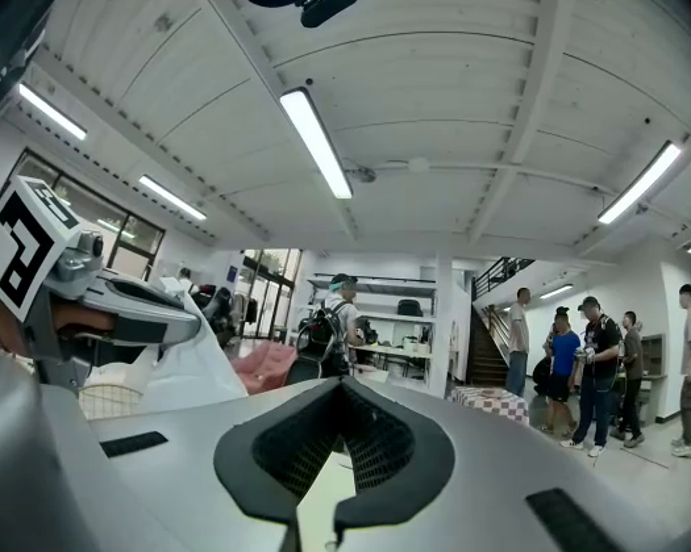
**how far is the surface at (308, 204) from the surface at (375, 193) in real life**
Around 3.3 feet

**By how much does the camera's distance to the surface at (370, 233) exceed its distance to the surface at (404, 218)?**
Around 1.8 feet

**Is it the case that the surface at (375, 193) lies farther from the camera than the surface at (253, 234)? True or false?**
False

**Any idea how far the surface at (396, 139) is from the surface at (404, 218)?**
Around 4.4 feet

